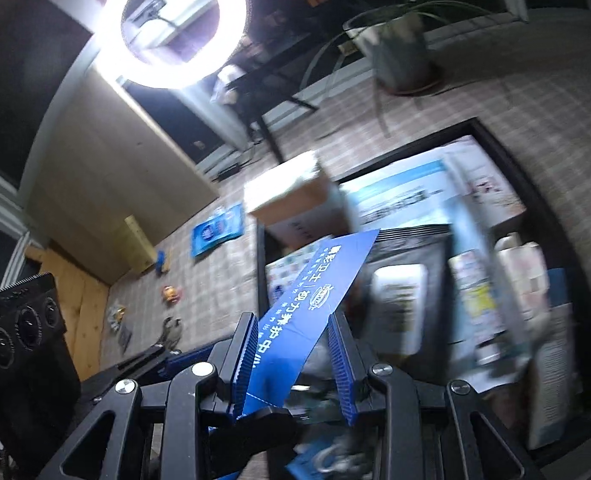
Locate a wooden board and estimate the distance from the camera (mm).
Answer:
(73, 297), 600 mm

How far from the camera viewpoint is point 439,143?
258 millimetres

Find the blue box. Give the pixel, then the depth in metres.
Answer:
[312, 301], 0.148 metres

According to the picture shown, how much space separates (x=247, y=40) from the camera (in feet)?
1.353

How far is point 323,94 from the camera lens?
0.515 metres

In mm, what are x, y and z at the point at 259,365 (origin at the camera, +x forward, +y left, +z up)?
(118, 17, -61)

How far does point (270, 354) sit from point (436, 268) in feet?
0.422

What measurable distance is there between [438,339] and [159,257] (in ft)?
1.830

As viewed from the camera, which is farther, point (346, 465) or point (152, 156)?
point (152, 156)

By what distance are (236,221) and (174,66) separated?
303 millimetres

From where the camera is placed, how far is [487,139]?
21.6 cm

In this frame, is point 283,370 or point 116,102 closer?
point 283,370

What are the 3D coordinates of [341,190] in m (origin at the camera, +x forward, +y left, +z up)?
(0.287, -0.051, 0.056)

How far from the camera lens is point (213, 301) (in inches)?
15.63

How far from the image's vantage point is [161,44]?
0.318m

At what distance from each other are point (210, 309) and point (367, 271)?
11.14 inches

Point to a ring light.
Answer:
(176, 20)

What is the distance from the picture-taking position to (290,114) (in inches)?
21.46

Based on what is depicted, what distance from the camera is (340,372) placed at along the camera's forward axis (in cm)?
8.2

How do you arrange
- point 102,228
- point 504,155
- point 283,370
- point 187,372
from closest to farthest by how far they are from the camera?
point 187,372
point 283,370
point 504,155
point 102,228
